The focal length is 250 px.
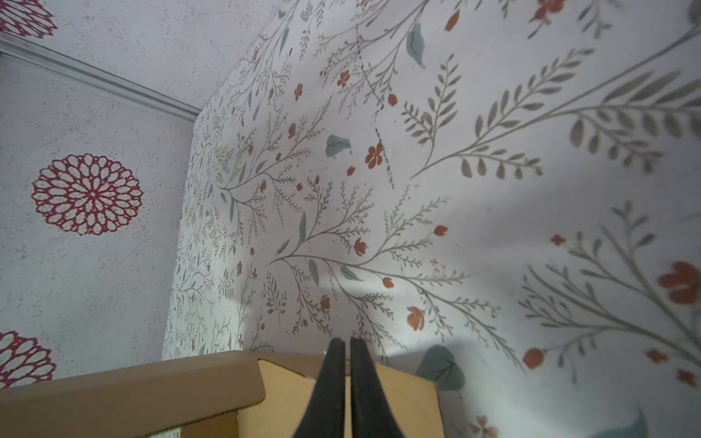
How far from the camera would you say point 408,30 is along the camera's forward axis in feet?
0.548

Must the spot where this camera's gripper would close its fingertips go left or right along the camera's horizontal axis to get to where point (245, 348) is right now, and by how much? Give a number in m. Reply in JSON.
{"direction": "left", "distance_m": 0.116}

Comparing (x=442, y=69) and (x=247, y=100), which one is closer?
(x=442, y=69)

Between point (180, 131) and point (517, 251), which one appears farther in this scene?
point (180, 131)

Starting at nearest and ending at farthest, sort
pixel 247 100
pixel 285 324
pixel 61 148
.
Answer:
pixel 285 324 < pixel 247 100 < pixel 61 148

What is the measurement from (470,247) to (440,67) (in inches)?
3.95

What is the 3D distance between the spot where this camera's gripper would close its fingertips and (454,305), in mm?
60

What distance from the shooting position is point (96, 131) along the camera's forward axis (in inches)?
22.12

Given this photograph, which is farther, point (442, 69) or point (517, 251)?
point (442, 69)

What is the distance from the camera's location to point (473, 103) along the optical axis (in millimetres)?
129

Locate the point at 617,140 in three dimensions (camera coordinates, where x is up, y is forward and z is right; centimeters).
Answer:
(2.5, 9.0, 9.9)

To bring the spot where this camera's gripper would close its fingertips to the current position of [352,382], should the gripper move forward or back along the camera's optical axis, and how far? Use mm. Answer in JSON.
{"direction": "back", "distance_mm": 23}

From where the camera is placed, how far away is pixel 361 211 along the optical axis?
176 millimetres

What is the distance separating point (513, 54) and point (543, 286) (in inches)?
3.99

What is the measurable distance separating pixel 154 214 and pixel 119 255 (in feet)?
0.373

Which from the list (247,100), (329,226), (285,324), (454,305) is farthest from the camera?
(247,100)

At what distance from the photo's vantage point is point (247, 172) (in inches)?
13.33

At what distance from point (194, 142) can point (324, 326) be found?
0.600m

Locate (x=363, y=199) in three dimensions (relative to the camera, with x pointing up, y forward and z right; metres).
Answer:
(0.010, 0.176, 0.011)

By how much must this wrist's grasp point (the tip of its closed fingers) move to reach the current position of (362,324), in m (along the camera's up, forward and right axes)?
(-0.017, 0.067, 0.009)

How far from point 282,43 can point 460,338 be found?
0.351m

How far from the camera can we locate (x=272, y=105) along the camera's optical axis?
1.010ft

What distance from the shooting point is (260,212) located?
0.294m

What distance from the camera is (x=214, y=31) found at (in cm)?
43.0

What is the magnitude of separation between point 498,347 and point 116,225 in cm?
77.3

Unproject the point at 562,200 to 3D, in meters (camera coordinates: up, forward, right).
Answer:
(0.005, 0.099, 0.087)

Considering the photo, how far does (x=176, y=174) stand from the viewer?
662 mm
